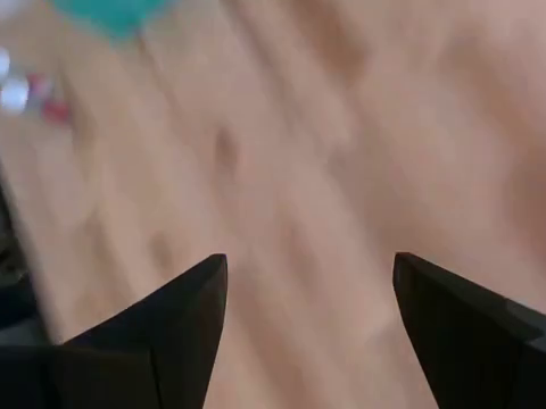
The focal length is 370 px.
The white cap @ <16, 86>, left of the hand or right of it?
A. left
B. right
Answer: A.
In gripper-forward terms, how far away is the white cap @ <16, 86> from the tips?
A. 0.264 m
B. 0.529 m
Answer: A.
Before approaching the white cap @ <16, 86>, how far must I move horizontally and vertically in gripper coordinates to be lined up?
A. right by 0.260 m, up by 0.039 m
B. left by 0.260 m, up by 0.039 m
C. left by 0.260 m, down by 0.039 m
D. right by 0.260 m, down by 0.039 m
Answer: B.
